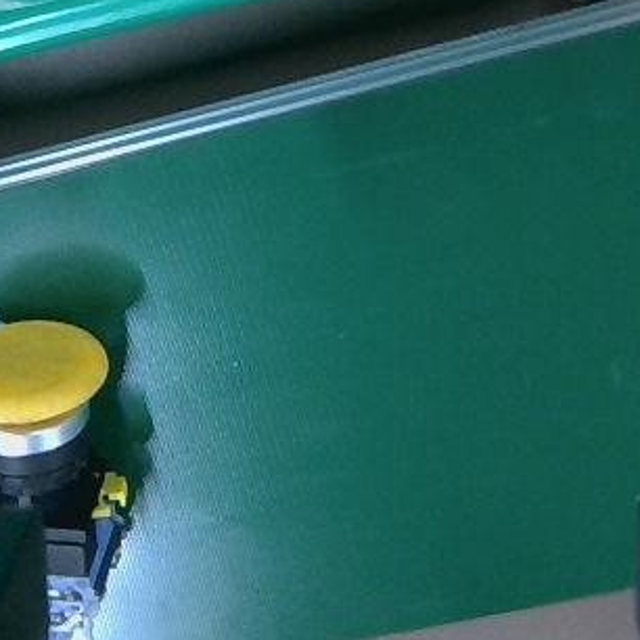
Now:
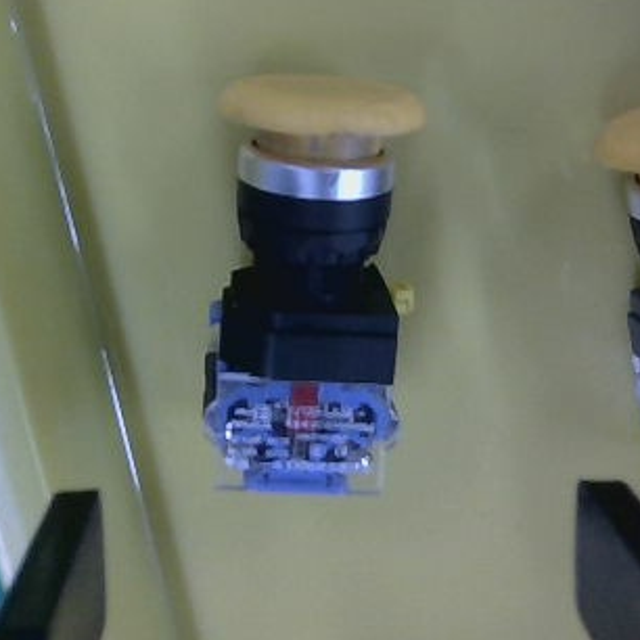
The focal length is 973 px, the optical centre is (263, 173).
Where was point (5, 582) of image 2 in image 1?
on the gripper
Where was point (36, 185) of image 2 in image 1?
out of view
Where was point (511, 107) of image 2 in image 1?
out of view
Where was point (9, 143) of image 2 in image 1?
out of view
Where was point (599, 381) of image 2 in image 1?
out of view
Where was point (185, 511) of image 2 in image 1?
out of view
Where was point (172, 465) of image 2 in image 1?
out of view
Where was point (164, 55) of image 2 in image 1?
out of view
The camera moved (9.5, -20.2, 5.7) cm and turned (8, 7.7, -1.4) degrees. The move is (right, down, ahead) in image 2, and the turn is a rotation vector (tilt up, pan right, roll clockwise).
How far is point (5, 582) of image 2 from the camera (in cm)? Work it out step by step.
Same point in image 1: it moves with the camera, so can't triangulate
Estimated depth ≈ 12.2 cm
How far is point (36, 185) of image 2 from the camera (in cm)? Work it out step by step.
Same point in image 1: out of view, so can't triangulate
Estimated depth ≈ 18.9 cm
